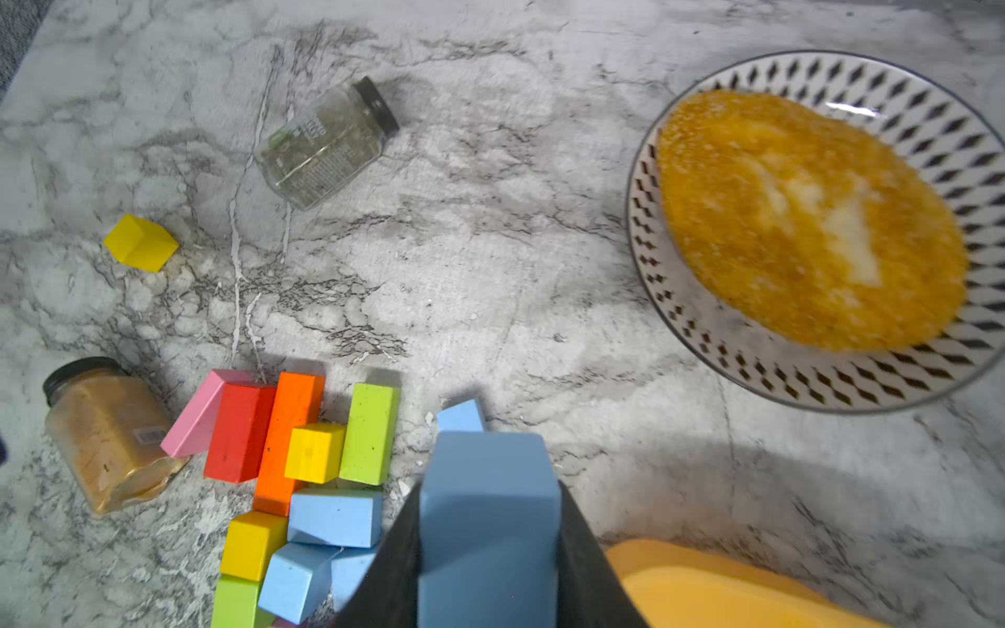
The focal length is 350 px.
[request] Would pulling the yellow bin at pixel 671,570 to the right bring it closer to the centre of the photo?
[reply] no
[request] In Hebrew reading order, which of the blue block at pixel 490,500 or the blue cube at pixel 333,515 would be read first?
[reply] the blue block
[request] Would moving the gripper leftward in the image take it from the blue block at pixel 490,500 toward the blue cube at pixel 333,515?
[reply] yes
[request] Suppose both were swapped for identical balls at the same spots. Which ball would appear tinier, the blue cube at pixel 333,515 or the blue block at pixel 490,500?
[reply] the blue cube
